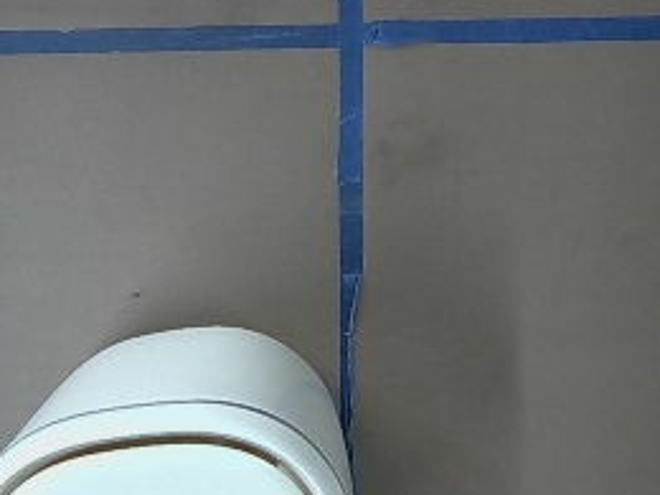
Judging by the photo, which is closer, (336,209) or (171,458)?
(171,458)

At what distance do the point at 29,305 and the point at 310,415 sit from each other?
0.15 m

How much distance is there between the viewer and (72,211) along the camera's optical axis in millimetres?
497

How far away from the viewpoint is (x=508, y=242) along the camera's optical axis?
0.50m

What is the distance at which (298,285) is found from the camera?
504mm

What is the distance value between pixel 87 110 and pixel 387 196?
0.13m

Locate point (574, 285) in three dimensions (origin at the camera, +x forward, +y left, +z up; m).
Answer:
(0.505, -0.105, -0.016)

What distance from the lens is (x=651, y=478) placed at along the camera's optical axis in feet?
1.71

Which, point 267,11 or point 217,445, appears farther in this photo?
point 267,11

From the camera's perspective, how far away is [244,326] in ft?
1.67

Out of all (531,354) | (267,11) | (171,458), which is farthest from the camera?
(531,354)

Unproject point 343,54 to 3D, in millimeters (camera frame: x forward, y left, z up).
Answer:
(483, -6, 80)

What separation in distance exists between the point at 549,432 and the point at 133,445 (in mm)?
213

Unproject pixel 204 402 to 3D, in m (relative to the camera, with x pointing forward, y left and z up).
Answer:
(0.385, 0.041, -0.050)

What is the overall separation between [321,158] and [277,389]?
0.367 ft

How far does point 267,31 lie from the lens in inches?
18.95

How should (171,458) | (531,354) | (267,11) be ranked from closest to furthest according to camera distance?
(171,458) < (267,11) < (531,354)

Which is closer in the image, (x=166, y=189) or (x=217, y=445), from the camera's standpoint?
(x=217, y=445)

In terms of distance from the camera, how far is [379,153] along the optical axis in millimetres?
492

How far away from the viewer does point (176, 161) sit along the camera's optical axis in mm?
493

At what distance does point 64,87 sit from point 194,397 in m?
0.17

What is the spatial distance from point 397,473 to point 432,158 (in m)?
0.14

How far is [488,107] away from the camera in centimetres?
48.8
